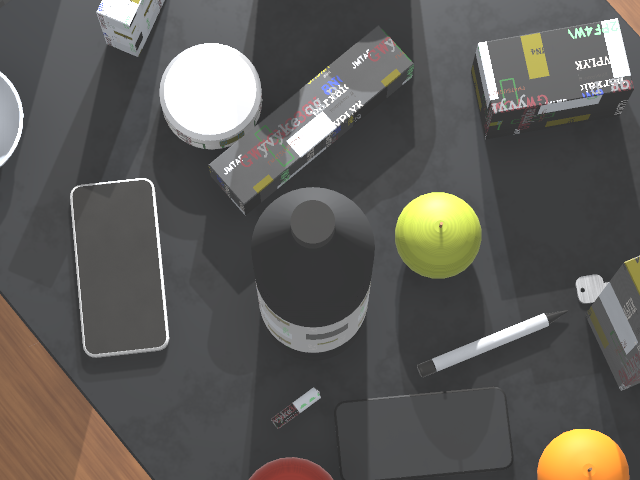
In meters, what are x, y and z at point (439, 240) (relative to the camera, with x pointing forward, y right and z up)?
(1.528, 0.096, 0.000)

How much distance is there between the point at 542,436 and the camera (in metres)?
1.56

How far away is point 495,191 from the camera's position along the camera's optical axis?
1.60 m

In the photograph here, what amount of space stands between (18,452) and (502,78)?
1.02 metres

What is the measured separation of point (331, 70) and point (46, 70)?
246mm

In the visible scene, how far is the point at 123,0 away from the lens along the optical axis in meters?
1.55

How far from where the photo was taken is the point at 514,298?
1583mm

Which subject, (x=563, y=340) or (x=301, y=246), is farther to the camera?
(x=563, y=340)

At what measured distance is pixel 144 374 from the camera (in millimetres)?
1568

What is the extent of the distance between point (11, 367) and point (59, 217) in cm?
79.8

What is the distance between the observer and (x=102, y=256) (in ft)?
5.19

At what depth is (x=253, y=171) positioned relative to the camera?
5.142ft

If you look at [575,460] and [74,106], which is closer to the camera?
[575,460]

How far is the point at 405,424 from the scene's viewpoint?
155.1cm

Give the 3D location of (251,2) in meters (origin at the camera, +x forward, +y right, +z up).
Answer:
(1.640, -0.059, 0.204)

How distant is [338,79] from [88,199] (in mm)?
231

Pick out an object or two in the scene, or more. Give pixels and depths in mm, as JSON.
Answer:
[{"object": "key", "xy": [590, 288], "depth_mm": 1581}]
